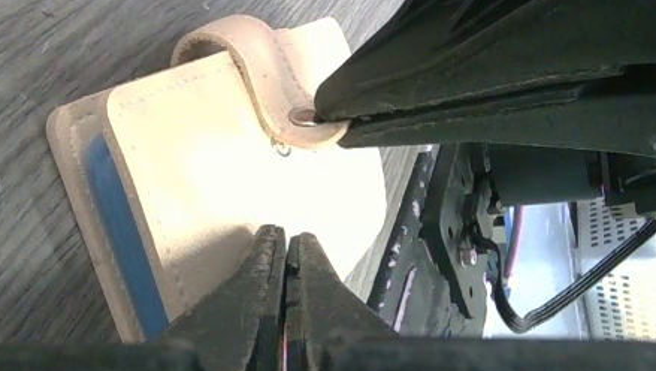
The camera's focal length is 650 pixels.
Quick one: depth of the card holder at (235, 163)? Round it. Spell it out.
fourteen centimetres

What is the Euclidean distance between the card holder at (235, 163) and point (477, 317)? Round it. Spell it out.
twenty-three centimetres

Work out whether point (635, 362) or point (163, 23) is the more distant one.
point (163, 23)

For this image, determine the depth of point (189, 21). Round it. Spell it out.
sixteen centimetres

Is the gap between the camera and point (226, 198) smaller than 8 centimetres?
no

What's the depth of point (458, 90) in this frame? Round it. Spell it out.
thirteen centimetres

